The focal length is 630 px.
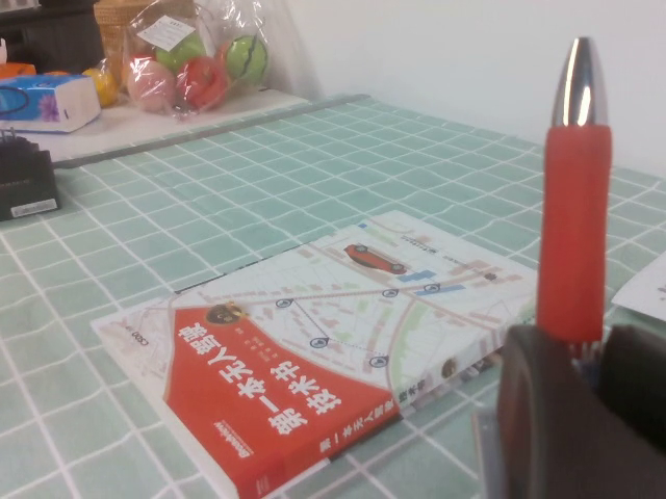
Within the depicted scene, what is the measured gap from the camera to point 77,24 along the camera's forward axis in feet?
3.62

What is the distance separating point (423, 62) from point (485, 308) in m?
0.55

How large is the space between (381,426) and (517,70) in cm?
53.5

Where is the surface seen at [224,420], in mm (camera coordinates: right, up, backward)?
(-50, -82, -315)

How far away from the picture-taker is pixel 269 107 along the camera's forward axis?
0.96m

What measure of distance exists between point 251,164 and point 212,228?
17.8 cm

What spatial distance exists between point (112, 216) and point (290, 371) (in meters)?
0.33

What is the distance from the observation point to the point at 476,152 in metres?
0.73

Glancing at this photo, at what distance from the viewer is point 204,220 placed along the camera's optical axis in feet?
1.92

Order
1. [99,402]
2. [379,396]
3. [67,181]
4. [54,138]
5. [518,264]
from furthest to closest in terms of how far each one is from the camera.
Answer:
1. [54,138]
2. [67,181]
3. [518,264]
4. [99,402]
5. [379,396]

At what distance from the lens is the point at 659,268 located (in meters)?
0.48

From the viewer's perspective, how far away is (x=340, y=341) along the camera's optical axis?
36.9cm

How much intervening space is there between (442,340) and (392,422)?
0.191 feet

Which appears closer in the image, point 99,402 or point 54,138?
point 99,402

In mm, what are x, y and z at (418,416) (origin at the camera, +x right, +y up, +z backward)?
(51, -88, -345)

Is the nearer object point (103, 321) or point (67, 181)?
point (103, 321)

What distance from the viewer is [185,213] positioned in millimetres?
601

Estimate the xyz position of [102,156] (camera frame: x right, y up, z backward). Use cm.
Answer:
(-26.8, 12.1, -76.2)

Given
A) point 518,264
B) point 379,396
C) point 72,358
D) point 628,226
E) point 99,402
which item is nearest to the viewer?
point 379,396

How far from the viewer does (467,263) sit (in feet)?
1.48

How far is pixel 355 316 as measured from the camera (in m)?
0.39

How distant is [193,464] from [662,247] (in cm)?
40.2

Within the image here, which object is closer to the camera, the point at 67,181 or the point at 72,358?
the point at 72,358
